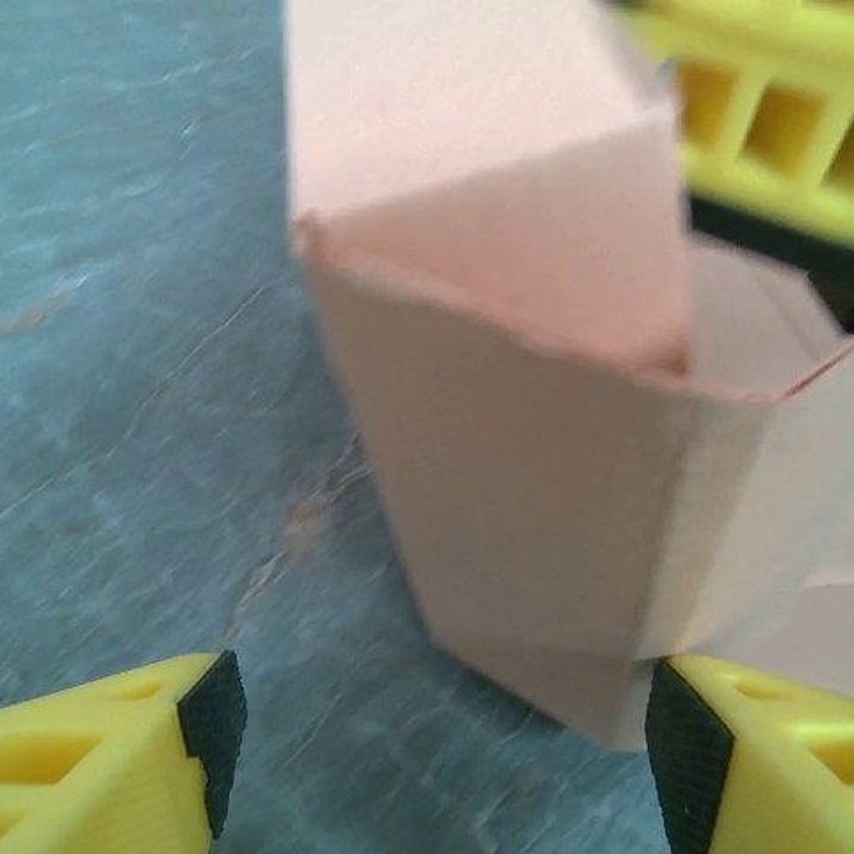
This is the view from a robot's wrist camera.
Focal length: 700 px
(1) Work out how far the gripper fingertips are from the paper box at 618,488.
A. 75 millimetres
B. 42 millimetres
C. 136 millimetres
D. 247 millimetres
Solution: B. 42 millimetres
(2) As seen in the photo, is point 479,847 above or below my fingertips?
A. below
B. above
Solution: A. below
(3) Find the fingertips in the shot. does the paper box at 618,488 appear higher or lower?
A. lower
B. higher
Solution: B. higher
